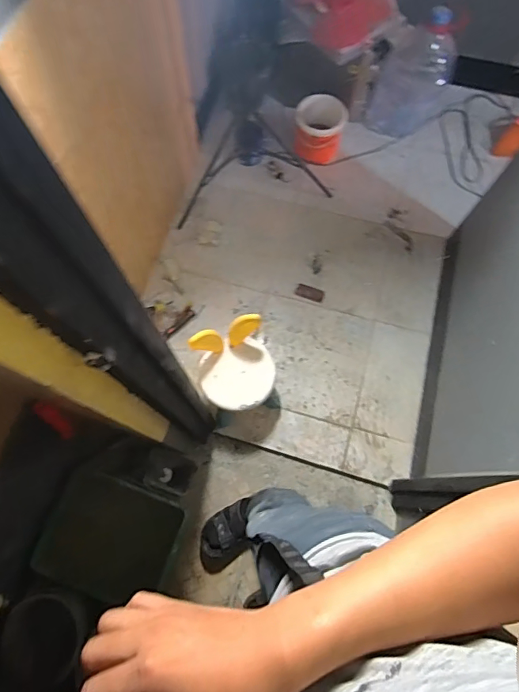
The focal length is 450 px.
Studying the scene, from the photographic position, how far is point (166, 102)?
1355 mm

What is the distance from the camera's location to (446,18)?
1356mm

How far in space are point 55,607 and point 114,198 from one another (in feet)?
3.571

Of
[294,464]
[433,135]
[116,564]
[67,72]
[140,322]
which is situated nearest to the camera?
[140,322]

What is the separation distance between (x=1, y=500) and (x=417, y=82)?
1.851 metres

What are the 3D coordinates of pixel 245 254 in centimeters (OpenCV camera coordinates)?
(-5.2, -34.4, 166.6)

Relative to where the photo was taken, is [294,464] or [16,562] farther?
[294,464]

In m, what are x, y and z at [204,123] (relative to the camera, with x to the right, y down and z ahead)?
(-0.217, -0.875, 1.723)

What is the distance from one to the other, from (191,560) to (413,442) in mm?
794

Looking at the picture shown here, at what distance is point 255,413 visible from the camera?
1.504 m

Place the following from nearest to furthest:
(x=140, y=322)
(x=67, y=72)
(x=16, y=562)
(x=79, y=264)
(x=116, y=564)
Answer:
(x=79, y=264) → (x=140, y=322) → (x=67, y=72) → (x=16, y=562) → (x=116, y=564)

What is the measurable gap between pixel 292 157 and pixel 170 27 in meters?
0.596

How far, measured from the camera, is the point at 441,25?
1.407 m

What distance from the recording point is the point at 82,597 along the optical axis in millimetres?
1271

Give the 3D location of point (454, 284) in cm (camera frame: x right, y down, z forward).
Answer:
(64.3, -20.7, 150.8)

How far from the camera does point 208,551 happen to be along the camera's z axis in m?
1.344

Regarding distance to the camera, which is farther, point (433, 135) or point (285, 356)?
point (433, 135)

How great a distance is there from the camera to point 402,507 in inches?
55.34

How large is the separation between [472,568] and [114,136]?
1155 mm

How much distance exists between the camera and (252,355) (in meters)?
1.358

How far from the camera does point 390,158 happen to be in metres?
1.664

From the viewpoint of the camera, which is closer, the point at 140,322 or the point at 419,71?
the point at 140,322

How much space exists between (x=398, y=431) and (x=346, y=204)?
0.862m
